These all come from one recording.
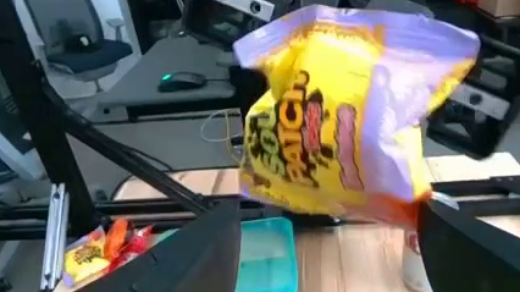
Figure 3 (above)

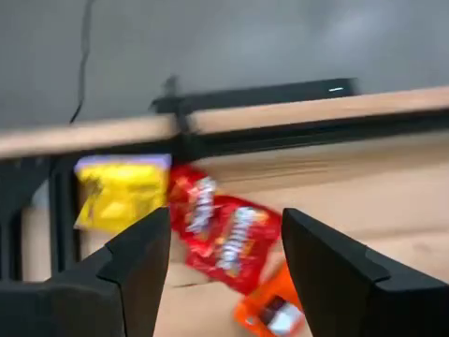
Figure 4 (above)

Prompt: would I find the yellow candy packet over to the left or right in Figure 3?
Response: right

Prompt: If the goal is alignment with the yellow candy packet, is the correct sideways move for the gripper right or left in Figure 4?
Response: left

